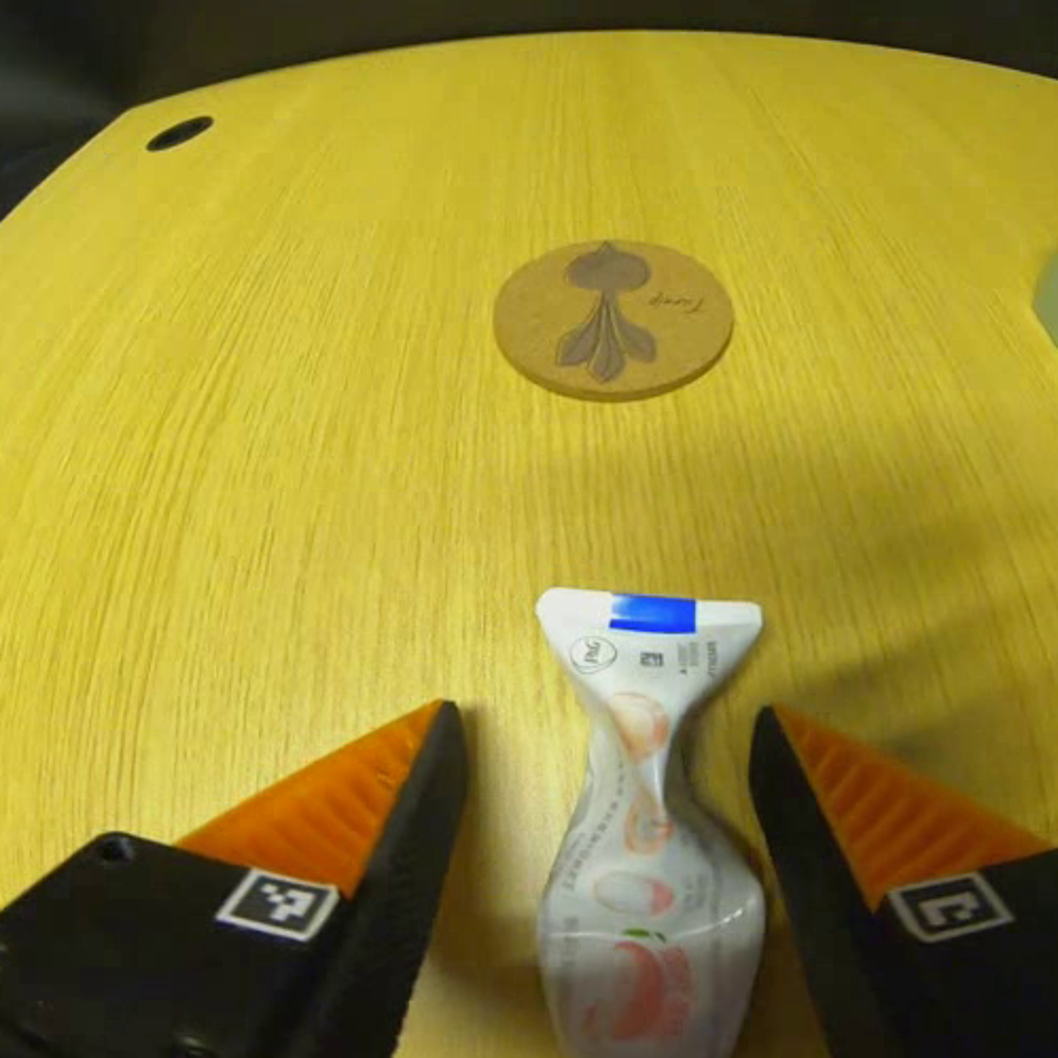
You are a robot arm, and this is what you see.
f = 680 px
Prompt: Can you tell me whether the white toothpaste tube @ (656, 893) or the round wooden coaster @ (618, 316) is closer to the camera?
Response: white toothpaste tube

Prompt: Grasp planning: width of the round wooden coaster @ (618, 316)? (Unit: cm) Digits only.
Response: 7.6

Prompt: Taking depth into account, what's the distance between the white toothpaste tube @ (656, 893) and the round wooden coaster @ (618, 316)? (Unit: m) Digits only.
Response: 0.179

